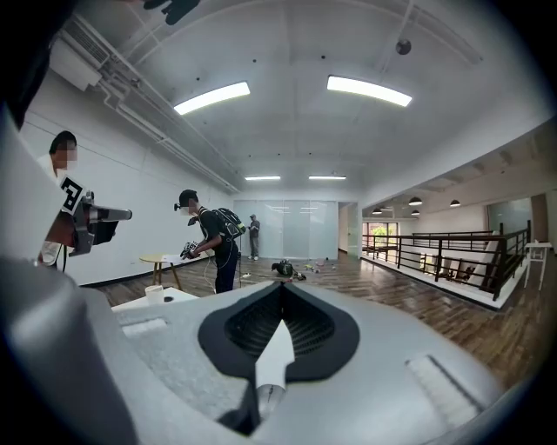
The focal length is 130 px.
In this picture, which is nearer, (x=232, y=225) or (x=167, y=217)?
(x=232, y=225)

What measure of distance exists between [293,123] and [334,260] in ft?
14.565

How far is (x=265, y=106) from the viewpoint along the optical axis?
2.131 meters

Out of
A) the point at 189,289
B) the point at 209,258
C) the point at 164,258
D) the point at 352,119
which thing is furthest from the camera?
the point at 209,258

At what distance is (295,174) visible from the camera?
4.969 meters

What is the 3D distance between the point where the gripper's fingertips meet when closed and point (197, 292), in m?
2.462

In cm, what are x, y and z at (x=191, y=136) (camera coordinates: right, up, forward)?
(-229.0, 216.1, 255.6)

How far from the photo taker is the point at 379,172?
3.374 m

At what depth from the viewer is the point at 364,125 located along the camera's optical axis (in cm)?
238.2

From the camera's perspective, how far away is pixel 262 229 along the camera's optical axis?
4997mm

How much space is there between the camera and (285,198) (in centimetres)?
496.2

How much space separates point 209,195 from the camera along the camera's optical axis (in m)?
3.860

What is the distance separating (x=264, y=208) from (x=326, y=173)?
9.125 feet

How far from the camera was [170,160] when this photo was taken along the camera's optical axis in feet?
7.476

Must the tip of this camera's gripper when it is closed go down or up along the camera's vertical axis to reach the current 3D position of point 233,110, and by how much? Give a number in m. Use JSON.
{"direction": "up", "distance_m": 2.390}

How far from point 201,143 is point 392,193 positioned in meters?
5.339

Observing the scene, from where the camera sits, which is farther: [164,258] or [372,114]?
[372,114]

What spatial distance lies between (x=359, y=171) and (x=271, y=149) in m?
3.331

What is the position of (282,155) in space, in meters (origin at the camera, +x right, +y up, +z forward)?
(-0.028, 2.184, 4.009)

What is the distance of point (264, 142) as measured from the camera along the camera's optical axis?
11.025 ft

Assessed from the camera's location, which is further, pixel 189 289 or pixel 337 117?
pixel 337 117

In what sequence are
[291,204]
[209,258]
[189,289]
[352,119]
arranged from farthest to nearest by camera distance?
[291,204], [209,258], [352,119], [189,289]

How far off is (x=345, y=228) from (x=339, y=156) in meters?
3.284

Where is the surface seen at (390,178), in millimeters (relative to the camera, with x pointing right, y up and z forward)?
(2937, 1195, 2929)

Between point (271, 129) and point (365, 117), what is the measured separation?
2227 millimetres

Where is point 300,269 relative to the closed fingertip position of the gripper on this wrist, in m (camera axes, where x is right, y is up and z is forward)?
(0.479, -1.250, 3.324)

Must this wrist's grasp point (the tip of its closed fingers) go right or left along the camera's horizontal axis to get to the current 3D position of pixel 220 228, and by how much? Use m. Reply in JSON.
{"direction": "left", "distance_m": 0.641}
